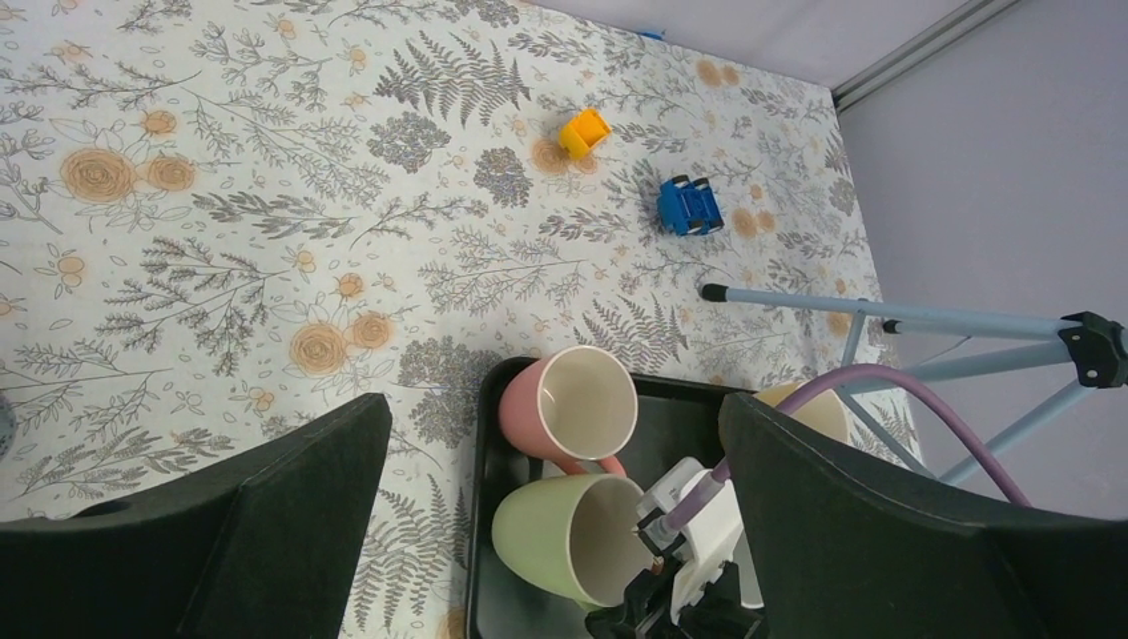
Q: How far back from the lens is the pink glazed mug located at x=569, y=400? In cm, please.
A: 46.9 cm.
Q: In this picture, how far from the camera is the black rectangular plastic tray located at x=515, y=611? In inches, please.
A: 17.6 in.
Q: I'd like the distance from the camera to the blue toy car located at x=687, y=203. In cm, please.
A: 59.7 cm.
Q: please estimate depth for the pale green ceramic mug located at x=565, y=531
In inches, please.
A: 13.7 in.
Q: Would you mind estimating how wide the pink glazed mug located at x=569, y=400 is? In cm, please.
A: 9.9 cm.
